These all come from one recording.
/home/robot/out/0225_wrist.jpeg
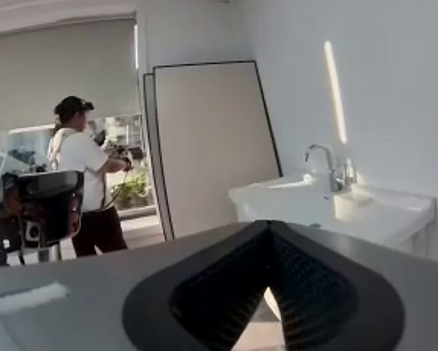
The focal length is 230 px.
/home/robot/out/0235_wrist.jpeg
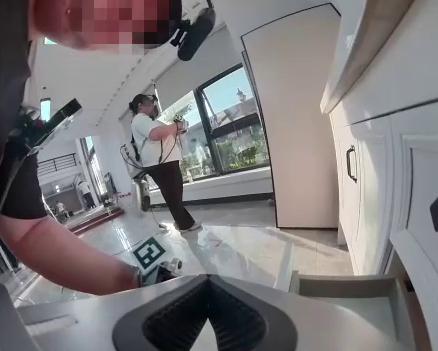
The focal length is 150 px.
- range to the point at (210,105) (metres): 2.36
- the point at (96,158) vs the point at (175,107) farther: point at (96,158)
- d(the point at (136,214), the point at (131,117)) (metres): 2.45
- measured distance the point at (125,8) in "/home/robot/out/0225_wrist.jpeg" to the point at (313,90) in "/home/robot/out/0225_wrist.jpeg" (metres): 2.23
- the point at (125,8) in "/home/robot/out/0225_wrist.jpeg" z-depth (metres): 2.05
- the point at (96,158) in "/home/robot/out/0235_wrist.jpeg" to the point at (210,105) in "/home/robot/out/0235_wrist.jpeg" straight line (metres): 4.85
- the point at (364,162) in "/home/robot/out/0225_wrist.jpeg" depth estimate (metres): 0.93
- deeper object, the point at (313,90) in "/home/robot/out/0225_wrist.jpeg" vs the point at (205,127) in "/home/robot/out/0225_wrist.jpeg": point at (205,127) in "/home/robot/out/0225_wrist.jpeg"
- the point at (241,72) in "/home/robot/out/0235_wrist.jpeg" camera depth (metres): 1.98
